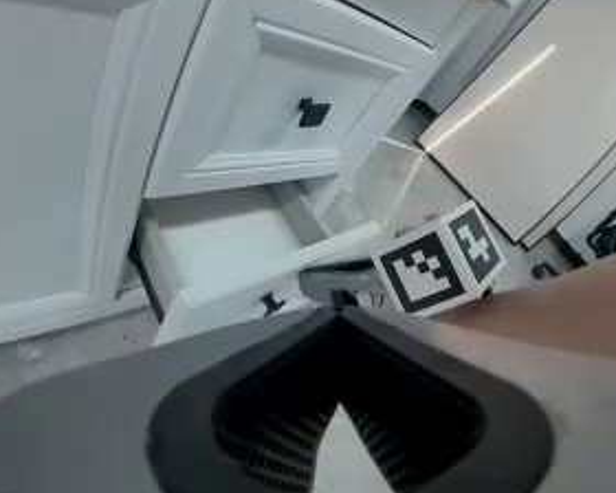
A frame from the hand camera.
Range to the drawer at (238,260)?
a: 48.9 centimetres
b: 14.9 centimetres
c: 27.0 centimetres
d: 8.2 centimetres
a
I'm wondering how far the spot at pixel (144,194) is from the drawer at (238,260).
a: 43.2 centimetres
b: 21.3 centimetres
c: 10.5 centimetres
b
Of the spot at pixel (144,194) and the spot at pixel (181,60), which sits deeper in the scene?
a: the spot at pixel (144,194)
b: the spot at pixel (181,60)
a
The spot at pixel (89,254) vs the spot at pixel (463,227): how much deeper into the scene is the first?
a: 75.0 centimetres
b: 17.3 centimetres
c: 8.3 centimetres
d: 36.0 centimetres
c
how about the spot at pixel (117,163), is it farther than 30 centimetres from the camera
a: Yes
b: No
b
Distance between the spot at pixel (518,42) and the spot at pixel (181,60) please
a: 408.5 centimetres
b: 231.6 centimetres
b
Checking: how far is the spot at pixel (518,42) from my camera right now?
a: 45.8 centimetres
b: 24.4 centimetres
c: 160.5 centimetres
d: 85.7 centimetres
c
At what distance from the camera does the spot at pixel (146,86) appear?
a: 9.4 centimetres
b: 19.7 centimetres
b
